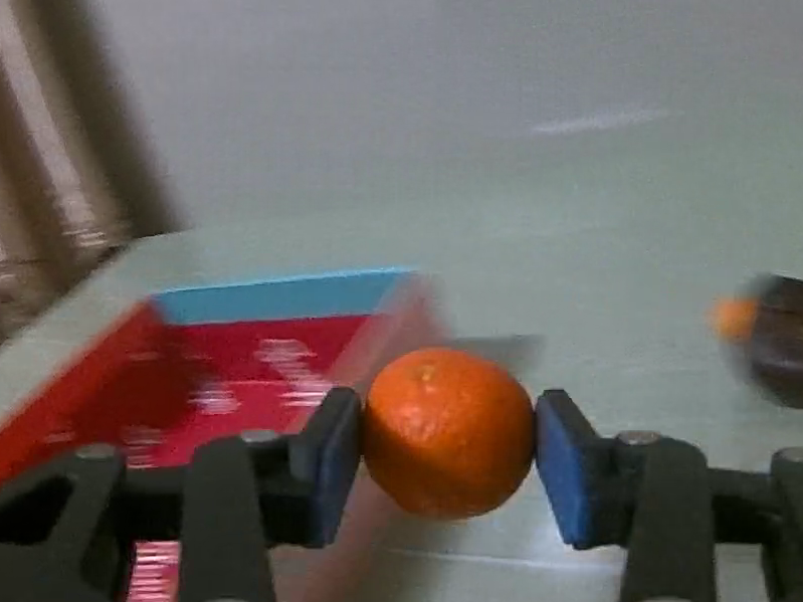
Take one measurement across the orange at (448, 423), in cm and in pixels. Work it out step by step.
True span ≈ 2.9 cm
Edge pixels: (448, 349), (448, 518)
Apparent span = 518 − 349 = 169 px
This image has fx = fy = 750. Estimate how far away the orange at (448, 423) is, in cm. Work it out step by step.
Distance from the camera = focal length × true span ÷ apparent span = 750 × 2.9 ÷ 169 = 12.9 cm
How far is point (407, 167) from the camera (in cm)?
62.6
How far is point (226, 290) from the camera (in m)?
0.357
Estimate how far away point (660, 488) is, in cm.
8.1
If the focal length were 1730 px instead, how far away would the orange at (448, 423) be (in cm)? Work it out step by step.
Distance from the camera = focal length × true span ÷ apparent span = 1730 × 2.9 ÷ 169 = 29.7 cm
